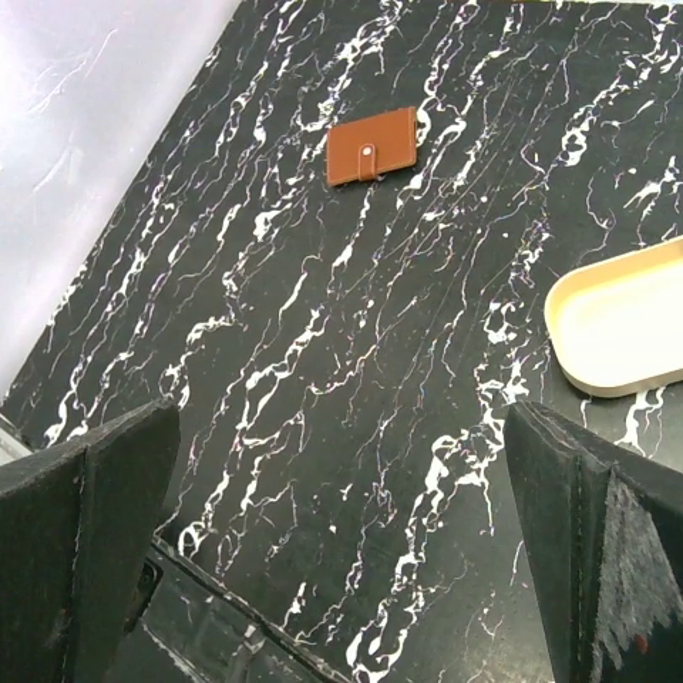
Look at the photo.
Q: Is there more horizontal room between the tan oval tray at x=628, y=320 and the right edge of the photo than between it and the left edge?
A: no
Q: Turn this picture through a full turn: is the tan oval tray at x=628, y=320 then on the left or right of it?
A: right
